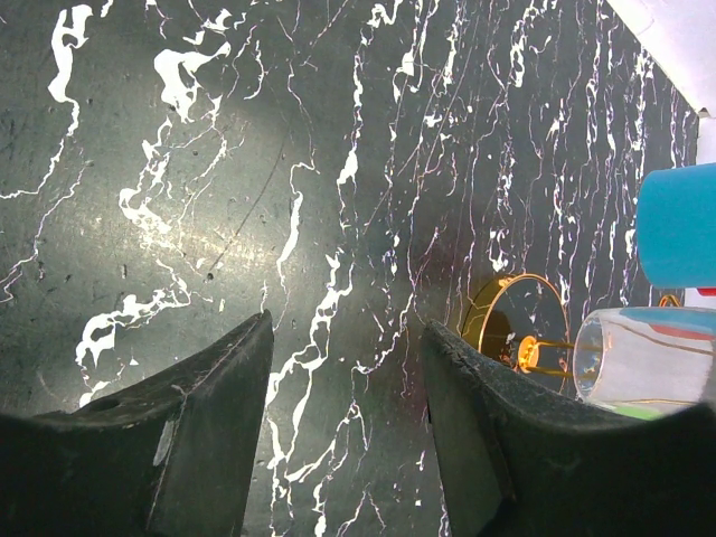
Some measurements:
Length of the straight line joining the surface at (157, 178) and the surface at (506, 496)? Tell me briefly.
Around 23.3 cm, point to point.
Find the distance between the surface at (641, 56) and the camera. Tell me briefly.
The depth is 62.7 cm.
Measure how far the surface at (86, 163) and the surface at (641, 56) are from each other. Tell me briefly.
It comes to 73.6 cm.
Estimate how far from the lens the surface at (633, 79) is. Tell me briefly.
About 61.2 cm from the camera.
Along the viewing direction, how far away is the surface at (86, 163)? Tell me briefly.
Estimated at 22.0 cm.
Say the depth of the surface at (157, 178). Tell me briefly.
Around 24.0 cm.
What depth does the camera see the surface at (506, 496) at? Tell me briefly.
Depth: 6.7 cm.
